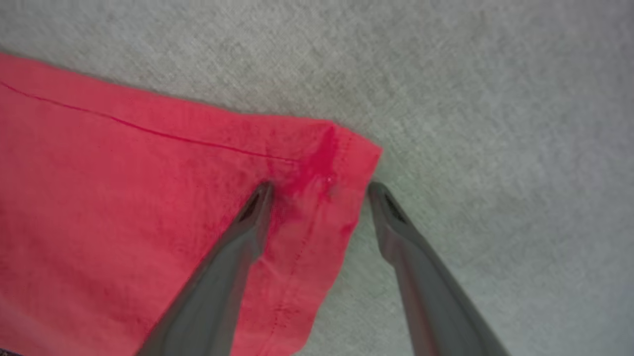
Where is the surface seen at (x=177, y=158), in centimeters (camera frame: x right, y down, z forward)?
(-5.4, -0.7, 9.4)

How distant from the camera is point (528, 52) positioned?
8.5 cm

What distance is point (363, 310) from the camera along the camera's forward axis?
129 mm

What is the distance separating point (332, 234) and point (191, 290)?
0.197 ft

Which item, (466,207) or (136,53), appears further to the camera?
(466,207)

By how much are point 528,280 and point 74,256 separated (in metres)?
0.23

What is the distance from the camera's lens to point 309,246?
0.354 ft

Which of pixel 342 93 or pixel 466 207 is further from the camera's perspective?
pixel 466 207

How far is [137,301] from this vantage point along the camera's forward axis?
0.395 ft

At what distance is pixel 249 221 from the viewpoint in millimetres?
83

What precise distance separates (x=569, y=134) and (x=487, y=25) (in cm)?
6.1

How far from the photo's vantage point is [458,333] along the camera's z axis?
54 millimetres

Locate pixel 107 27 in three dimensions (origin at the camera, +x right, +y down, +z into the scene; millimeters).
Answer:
(-68, -48, 76)

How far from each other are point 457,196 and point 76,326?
8.33 inches

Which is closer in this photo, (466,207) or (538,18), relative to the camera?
(538,18)

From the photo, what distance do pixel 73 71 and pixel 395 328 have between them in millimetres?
188

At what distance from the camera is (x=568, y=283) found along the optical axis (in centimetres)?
13.1

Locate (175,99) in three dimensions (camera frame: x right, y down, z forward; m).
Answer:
(-0.050, -0.027, 0.085)

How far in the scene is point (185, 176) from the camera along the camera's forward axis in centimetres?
9.7

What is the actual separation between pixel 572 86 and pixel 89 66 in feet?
0.59

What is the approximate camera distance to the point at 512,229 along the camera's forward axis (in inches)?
4.43
